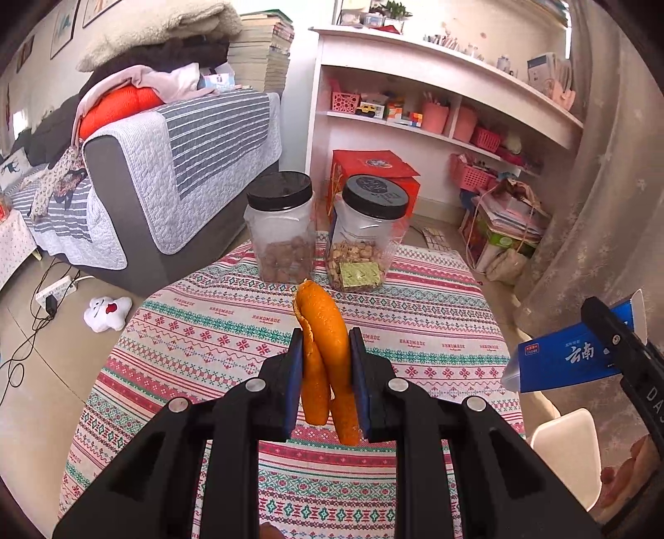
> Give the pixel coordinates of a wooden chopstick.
Not in this picture.
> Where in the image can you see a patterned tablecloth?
x=199, y=324
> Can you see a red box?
Yes.
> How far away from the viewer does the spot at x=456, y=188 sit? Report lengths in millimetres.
1111
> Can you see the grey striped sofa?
Yes.
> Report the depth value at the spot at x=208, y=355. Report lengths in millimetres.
301
